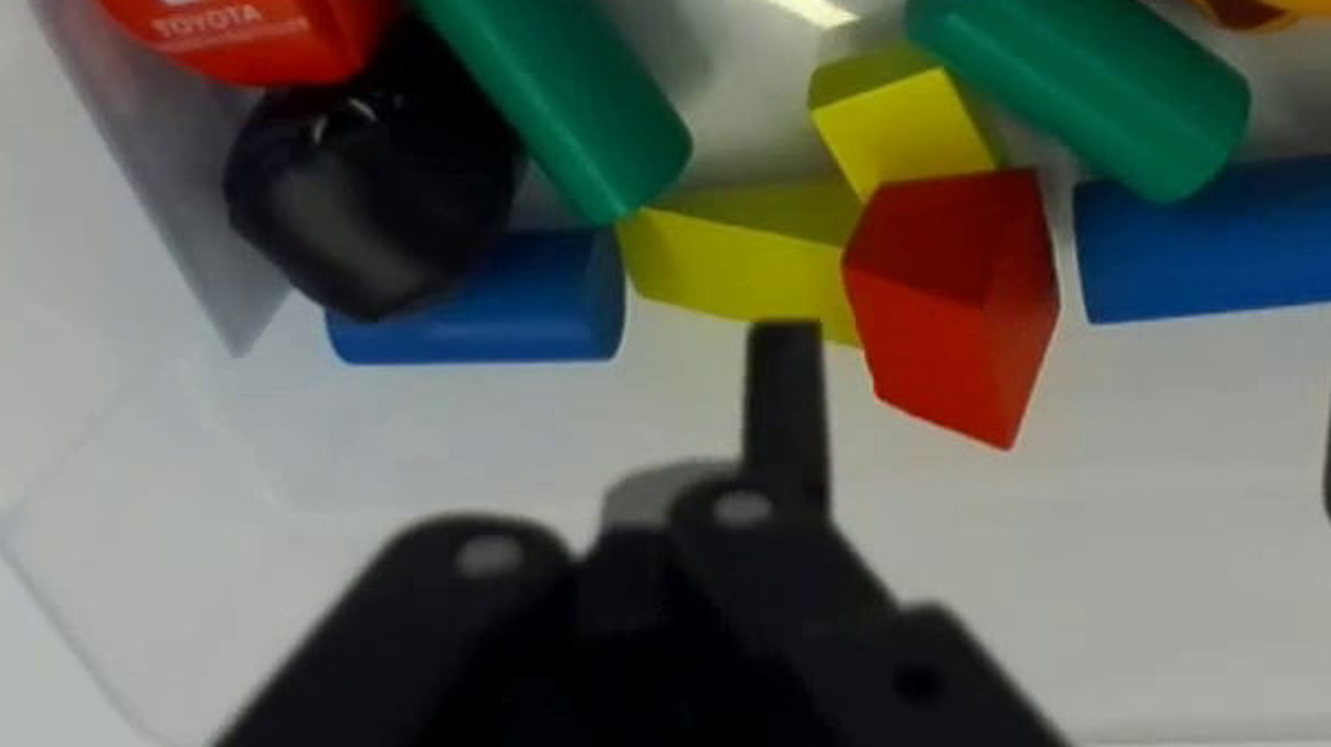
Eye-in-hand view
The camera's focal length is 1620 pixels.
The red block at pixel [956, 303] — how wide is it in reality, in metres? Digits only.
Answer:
0.040
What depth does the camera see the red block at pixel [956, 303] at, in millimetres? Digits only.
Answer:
287
